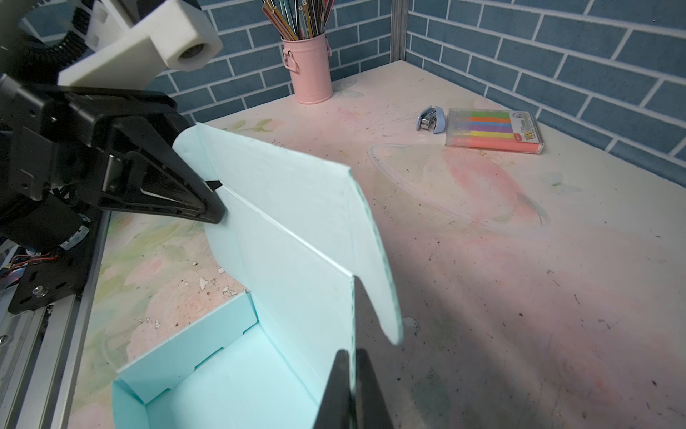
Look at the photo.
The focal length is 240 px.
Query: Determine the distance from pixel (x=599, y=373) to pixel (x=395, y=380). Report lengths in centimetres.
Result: 16.9
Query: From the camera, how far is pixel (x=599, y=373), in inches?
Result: 7.9
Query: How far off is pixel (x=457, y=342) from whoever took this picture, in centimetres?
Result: 22.4
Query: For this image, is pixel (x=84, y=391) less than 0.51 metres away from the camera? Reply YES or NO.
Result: YES
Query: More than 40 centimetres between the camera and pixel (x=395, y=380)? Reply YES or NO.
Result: NO
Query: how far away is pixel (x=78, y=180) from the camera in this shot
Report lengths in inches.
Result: 6.3
